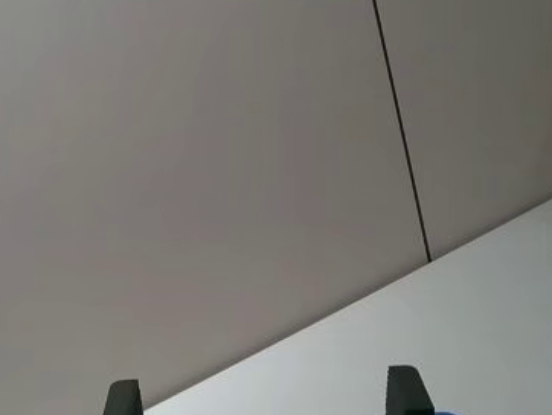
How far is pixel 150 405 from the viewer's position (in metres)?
0.578

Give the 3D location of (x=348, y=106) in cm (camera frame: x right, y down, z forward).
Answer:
(7.3, -10.3, 61.6)

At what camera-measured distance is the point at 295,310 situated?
63.6 cm

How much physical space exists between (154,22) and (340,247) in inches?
11.77

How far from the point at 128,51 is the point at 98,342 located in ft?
0.862

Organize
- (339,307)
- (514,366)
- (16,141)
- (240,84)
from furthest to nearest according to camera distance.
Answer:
(339,307) > (240,84) > (514,366) > (16,141)

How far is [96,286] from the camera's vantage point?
530mm

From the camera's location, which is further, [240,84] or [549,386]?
[240,84]

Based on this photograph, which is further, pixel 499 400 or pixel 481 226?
pixel 481 226

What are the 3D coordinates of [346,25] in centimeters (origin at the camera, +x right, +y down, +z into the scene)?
(7.0, -18.1, 59.8)

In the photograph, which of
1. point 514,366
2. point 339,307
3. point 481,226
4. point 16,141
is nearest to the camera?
point 16,141

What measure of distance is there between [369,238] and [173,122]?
0.838 feet

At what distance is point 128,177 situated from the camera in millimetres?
526

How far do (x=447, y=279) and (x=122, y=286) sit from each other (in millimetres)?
344

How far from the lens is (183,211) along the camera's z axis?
1.824ft

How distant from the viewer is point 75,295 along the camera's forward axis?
0.523 metres

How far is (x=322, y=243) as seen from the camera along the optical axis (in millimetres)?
634

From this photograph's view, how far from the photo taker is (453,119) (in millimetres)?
683

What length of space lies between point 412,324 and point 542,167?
11.77 inches

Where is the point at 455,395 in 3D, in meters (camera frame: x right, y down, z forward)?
(0.144, 0.152, 0.499)

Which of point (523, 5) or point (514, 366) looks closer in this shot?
point (514, 366)

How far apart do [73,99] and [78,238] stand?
0.393ft

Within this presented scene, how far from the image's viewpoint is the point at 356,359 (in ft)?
1.873
